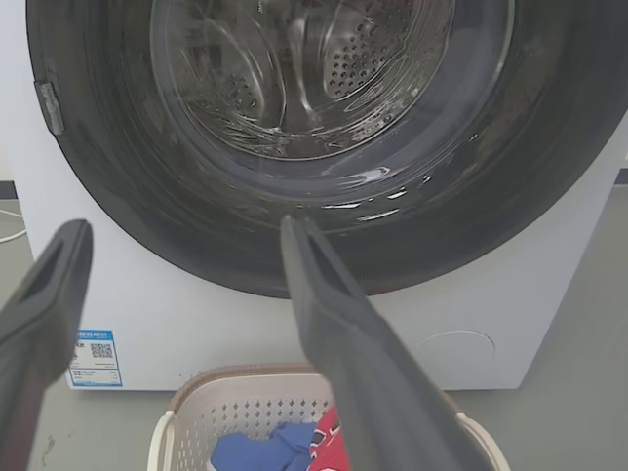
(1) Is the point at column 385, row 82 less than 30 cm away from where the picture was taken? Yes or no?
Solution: no
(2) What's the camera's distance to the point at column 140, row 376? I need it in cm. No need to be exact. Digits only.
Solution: 62
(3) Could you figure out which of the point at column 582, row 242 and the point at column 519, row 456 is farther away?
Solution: point at column 519, row 456
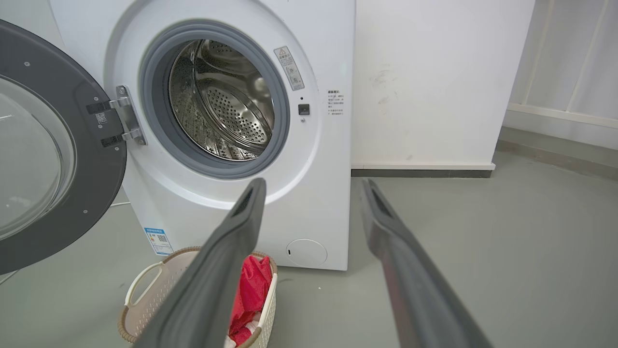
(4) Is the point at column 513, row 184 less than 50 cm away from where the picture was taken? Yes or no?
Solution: no
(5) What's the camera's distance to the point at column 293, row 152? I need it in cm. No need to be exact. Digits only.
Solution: 54
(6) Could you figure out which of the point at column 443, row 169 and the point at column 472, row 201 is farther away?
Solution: point at column 443, row 169
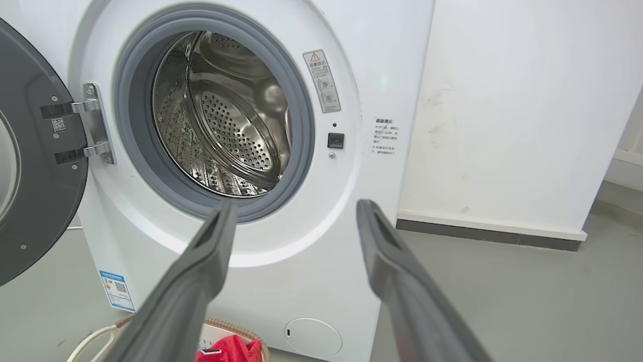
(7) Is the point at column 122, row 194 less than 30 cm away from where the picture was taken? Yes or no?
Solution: no
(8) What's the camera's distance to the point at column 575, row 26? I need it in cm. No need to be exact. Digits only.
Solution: 82
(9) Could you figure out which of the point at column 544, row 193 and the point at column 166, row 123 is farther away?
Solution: point at column 544, row 193
